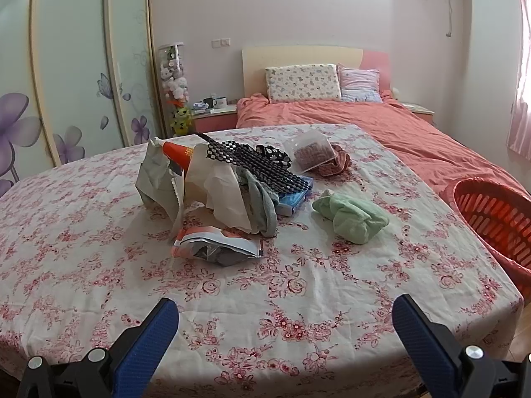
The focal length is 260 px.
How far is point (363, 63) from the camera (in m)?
2.141
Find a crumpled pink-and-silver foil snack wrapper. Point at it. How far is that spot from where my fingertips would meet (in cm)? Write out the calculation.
Where the fingertips would meet: pixel (285, 293), depth: about 13.1 cm
Crumpled pink-and-silver foil snack wrapper: pixel (219, 246), depth: about 23.5 cm
Forward = object depth - fingertip depth = 23.5 - 13.1 = 10.4 cm
Right of the fingertips: about -6.2 cm
Down from the fingertips: about -1.6 cm
Straight-line distance = sqrt(forward^2 + right^2 + down^2) = sqrt(10.4^2 + (-6.2)^2 + (-1.6)^2) = 12.2 cm
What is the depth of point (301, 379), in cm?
16.0
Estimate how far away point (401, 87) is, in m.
2.406
